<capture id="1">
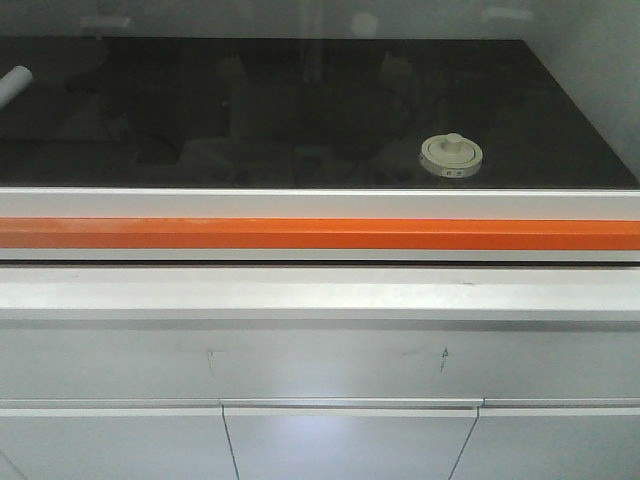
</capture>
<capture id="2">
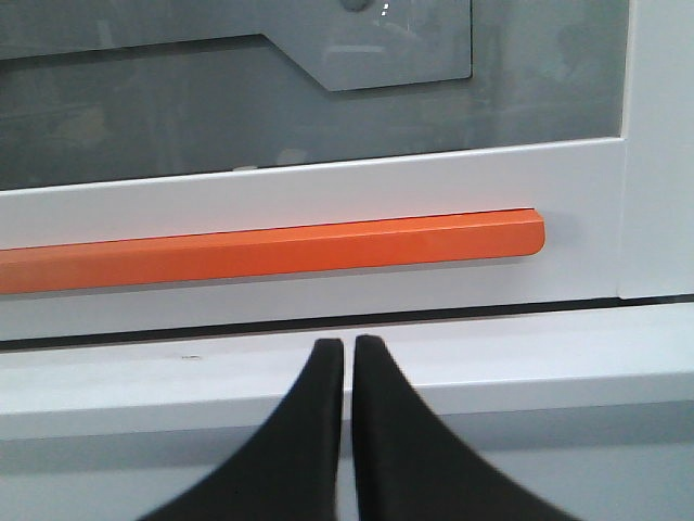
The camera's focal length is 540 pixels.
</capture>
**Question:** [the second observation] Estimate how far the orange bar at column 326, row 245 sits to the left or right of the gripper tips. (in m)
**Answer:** Left by 0.010 m

